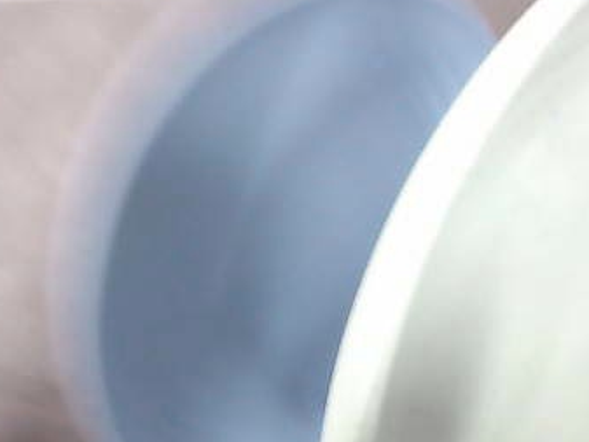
**Question:** In this picture, how far from the camera is the spot at (385,310) (centimetres)?
**Answer:** Approximately 9.5 cm.

**Question:** So how far is the spot at (385,310) from the spot at (376,259) (centimetres)?
**Answer:** Approximately 0.7 cm.

**Question:** Distance to the spot at (285,404) exceeds distance to the spot at (352,395) by how much (centimetres)?
**Answer:** Approximately 21.3 cm.

**Question:** camera to the spot at (6,49) longer than camera to the spot at (504,77)?
**Answer:** Yes.

**Question:** Which of the two, the spot at (376,259) or the spot at (539,191), is further from the camera?
**Answer:** The spot at (539,191).

